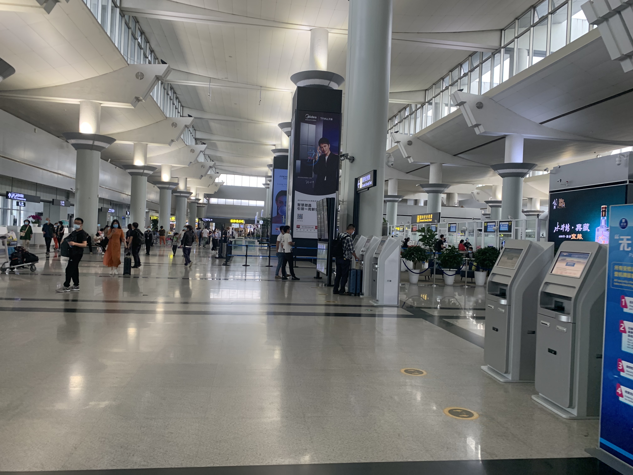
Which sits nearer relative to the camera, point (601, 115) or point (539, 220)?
point (539, 220)

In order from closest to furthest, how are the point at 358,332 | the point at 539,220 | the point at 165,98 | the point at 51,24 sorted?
the point at 358,332
the point at 539,220
the point at 51,24
the point at 165,98

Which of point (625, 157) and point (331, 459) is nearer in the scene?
point (331, 459)

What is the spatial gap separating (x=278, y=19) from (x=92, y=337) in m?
17.4

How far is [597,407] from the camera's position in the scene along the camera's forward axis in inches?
138

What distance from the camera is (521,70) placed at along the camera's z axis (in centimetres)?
2064

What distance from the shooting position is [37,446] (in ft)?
8.84

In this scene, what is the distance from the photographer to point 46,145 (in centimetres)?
2434

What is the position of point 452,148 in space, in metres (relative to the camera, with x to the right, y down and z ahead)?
(8.43, -5.55, 28.05)

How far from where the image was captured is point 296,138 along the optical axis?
15016 mm

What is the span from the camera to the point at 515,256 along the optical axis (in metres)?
4.42

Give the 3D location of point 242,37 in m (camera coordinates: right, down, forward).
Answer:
(-3.51, -9.48, 21.44)

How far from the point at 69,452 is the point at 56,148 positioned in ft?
89.7

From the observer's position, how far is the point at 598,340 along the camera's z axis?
3408mm

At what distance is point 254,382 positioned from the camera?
401cm

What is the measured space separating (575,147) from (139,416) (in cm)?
2823

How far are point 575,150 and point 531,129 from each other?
25.8 ft

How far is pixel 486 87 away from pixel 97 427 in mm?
24135

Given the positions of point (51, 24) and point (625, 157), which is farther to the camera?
point (51, 24)

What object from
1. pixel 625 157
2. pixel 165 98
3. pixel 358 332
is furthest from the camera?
pixel 165 98

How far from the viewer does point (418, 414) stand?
3451 mm

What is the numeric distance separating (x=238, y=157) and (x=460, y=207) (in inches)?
1093

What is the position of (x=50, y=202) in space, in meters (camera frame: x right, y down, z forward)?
(-15.62, -2.08, 26.53)
